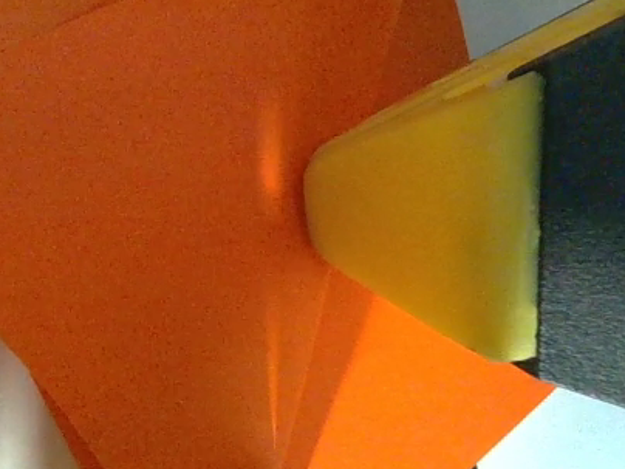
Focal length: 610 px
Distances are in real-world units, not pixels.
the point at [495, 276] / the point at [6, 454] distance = 6 centimetres
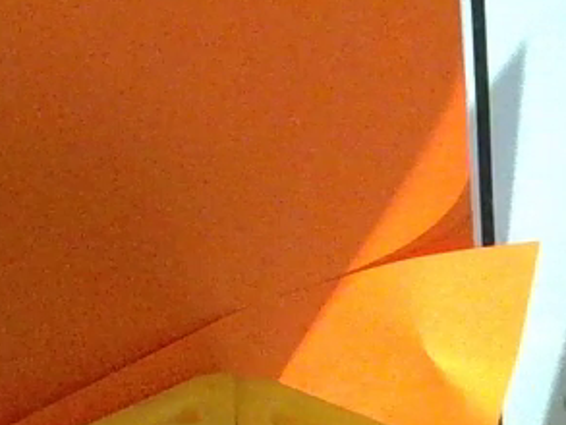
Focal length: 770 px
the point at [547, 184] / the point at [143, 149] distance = 9 centimetres
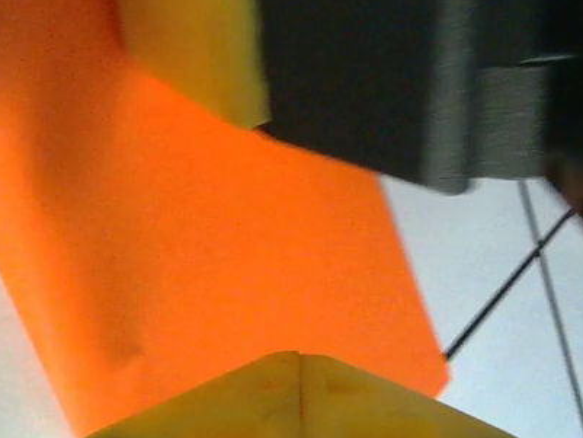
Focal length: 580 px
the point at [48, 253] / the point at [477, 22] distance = 8 centimetres
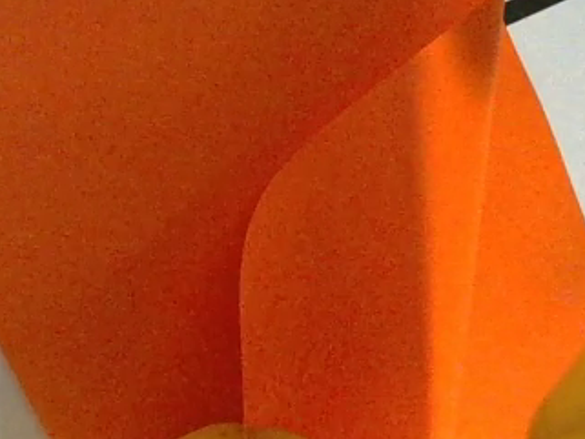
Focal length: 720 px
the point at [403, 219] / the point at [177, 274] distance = 4 centimetres
